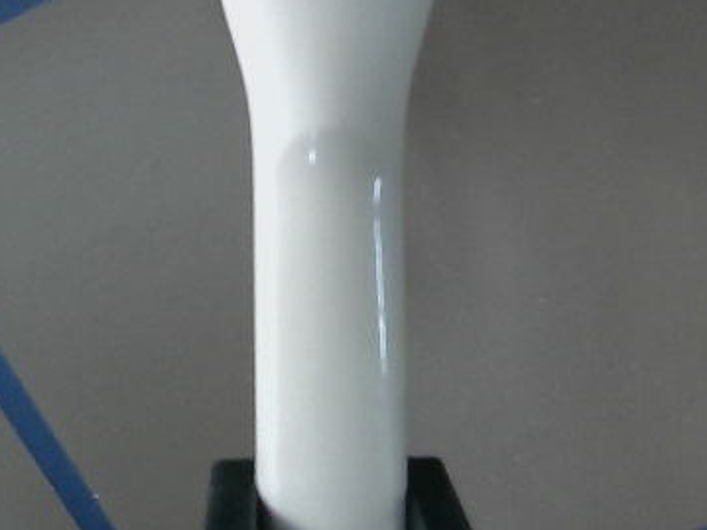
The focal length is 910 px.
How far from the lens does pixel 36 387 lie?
26.2 cm

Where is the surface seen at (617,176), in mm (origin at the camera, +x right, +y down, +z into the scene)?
(70, -24, 251)

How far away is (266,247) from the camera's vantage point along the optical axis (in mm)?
150

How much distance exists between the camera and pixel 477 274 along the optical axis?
0.850ft

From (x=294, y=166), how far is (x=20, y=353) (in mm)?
146

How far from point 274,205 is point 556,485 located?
0.571ft

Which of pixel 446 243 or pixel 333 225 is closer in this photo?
pixel 333 225

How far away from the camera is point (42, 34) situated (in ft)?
0.73

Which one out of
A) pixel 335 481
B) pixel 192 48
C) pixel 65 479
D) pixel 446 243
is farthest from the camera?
pixel 65 479

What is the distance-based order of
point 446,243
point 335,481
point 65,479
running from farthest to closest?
point 65,479 → point 446,243 → point 335,481

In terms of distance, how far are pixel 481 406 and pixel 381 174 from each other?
0.14 m

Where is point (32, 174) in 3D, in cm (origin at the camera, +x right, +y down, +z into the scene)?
(-8.6, -2.4, 23.7)

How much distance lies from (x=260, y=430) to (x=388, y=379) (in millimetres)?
23

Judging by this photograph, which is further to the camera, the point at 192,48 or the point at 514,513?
the point at 514,513

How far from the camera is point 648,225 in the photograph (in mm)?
257

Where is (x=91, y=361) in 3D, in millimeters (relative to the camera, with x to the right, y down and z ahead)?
(-75, 28, 260)

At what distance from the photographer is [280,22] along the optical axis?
0.14 metres

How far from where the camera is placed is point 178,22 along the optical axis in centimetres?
22.5

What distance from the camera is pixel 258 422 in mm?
151

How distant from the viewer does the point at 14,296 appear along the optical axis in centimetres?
25.1

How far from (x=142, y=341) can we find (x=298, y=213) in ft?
0.42

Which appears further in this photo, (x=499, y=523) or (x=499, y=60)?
(x=499, y=523)
